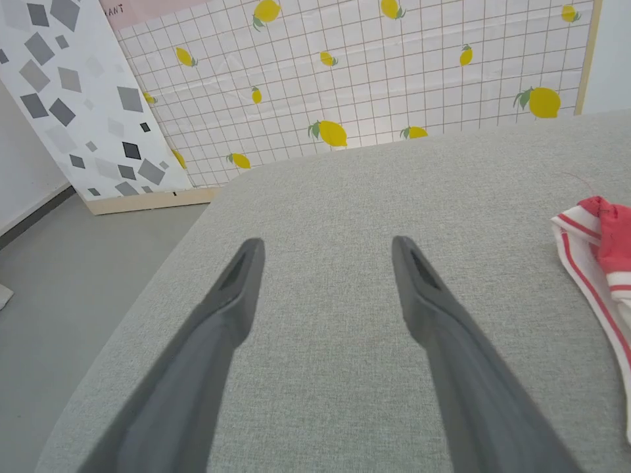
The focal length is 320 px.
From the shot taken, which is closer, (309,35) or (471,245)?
(471,245)

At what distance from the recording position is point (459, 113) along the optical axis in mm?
908

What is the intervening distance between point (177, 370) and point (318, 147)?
1020mm

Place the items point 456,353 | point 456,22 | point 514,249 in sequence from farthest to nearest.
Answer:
point 456,22 > point 514,249 > point 456,353

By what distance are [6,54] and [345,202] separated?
1314mm

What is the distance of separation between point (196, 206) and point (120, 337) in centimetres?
102.0

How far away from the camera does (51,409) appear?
716 millimetres

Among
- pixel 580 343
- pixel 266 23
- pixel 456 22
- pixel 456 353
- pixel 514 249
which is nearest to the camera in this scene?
pixel 456 353

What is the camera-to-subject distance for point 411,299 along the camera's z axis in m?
0.088

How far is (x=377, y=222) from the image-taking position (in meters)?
0.322

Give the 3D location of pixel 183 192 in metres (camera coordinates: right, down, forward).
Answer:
(-0.520, -0.177, 1.252)

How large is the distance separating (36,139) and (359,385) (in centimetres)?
205.3

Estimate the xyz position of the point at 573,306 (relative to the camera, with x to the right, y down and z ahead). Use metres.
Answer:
(0.171, 0.046, 0.208)

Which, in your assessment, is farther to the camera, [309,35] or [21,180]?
[21,180]

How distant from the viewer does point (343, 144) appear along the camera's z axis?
1.018m

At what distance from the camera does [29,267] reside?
124.0 cm

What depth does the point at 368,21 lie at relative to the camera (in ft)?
2.616

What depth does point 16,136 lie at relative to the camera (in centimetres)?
147.6

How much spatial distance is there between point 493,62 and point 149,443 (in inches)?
40.64

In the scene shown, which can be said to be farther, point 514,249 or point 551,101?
point 551,101

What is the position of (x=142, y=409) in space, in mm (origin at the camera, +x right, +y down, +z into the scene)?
(-31, 31, 56)

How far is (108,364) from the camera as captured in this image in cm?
28.8

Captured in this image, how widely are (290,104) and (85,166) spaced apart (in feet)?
2.914
